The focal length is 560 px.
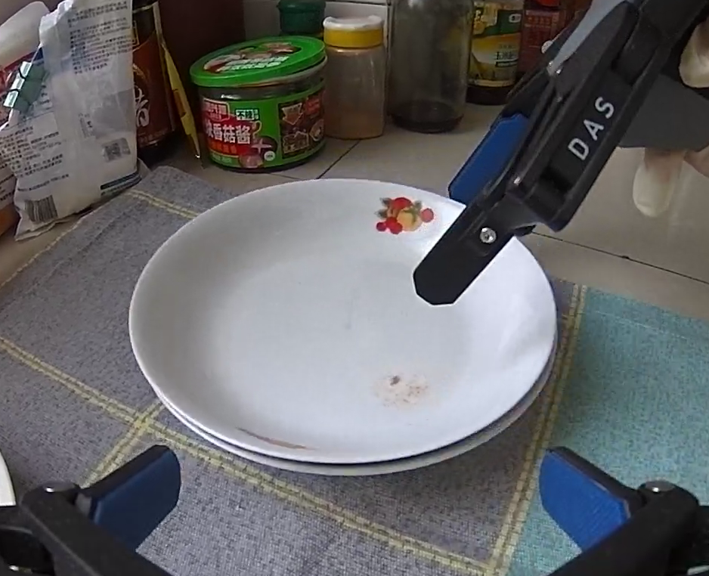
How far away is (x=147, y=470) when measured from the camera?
0.115m

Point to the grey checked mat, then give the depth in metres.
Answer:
[65, 355], 0.260 metres

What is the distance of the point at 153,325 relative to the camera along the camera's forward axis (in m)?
0.224

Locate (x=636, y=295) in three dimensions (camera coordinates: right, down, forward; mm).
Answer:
(162, 3, 296)

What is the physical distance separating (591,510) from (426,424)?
106mm

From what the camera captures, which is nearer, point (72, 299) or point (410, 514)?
point (410, 514)

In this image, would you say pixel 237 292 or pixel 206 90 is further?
pixel 206 90

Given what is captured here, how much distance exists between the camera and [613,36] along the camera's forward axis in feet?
0.469

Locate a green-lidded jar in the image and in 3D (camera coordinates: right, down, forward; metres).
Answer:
[259,106], at (-0.066, -0.126, 0.375)

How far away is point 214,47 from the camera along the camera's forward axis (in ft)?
1.481

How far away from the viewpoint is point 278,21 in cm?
47.9

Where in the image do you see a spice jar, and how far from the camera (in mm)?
(355, 75), 424 mm

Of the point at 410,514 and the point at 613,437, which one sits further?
the point at 613,437

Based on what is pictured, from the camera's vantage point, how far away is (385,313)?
0.261 meters

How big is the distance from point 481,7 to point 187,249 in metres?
0.367

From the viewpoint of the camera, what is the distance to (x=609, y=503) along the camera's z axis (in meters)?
0.099

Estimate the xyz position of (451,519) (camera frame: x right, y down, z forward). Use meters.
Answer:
(0.036, 0.085, 0.193)

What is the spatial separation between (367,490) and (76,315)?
18.8 centimetres

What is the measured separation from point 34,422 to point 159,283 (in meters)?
0.090

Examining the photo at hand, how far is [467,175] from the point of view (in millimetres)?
285
